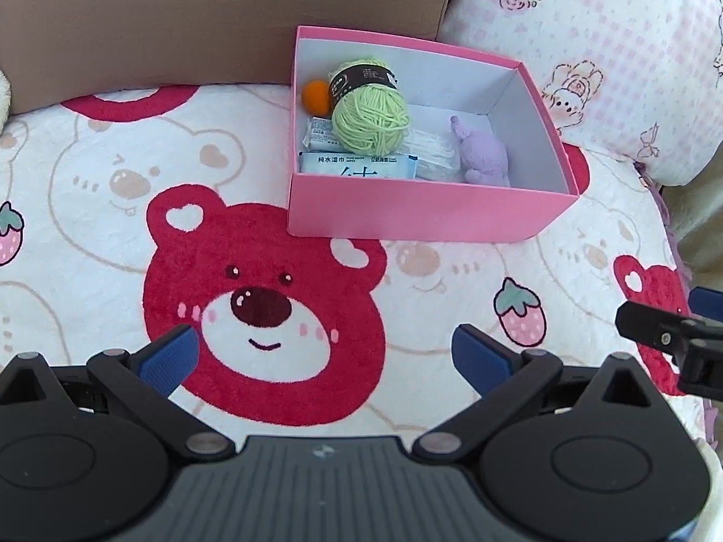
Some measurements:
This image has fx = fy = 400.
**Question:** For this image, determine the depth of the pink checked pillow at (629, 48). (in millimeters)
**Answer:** 387

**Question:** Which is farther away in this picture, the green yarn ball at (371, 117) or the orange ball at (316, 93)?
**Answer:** orange ball

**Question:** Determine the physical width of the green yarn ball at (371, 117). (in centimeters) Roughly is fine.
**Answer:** 8

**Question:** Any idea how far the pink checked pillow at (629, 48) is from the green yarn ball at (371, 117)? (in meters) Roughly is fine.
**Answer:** 0.42

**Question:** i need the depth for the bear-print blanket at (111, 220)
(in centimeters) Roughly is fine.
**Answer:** 37

